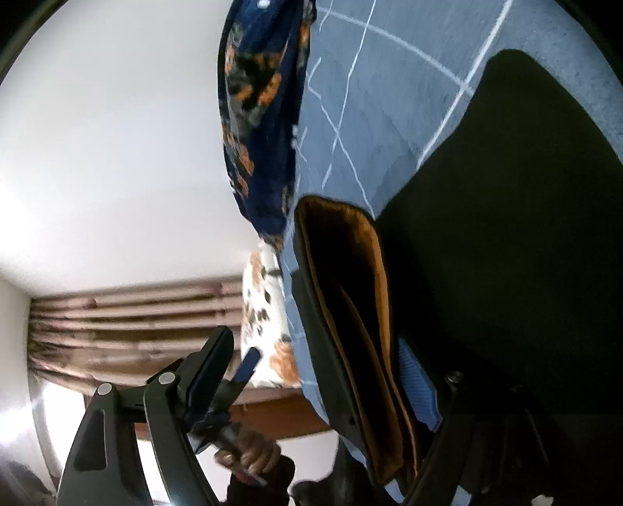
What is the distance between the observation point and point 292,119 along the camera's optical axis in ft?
1.20

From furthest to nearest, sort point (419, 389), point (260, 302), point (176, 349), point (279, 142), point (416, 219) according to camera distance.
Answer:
point (176, 349), point (260, 302), point (279, 142), point (416, 219), point (419, 389)

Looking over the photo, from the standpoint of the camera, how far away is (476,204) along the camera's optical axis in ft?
0.24

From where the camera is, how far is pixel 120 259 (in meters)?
0.95

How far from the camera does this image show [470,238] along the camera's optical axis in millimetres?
80

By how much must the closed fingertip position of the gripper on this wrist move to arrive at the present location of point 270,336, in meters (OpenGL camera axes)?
(-0.154, -0.234, -0.749)

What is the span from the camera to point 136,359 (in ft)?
3.61

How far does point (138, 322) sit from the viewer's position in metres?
1.13

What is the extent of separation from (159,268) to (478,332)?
137.6 centimetres

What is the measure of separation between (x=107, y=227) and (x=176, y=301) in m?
0.63

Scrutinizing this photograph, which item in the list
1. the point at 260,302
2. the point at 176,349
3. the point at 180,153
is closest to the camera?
the point at 180,153

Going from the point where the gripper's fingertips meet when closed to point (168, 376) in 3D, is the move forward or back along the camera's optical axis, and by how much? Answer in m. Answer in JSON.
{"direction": "back", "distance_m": 0.060}

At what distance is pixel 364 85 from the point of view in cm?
15.2

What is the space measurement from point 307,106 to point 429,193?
0.974 ft

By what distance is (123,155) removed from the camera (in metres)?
0.50

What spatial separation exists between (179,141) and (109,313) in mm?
1249

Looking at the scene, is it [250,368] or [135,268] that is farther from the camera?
[135,268]

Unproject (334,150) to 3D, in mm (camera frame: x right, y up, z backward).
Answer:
(26, 126, -243)

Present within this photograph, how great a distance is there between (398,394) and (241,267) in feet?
4.20

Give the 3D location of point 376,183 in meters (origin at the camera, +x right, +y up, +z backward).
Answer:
(0.050, 0.062, -0.169)

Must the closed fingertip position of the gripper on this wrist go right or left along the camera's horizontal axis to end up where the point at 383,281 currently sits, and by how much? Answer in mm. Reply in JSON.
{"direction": "right", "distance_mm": 31}

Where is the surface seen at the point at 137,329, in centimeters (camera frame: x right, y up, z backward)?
(-103.1, -38.4, -112.0)

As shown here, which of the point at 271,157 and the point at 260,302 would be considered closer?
the point at 271,157

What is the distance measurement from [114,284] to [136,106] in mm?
1251

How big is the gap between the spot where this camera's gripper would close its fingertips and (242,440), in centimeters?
23.9

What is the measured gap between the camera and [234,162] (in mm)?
548
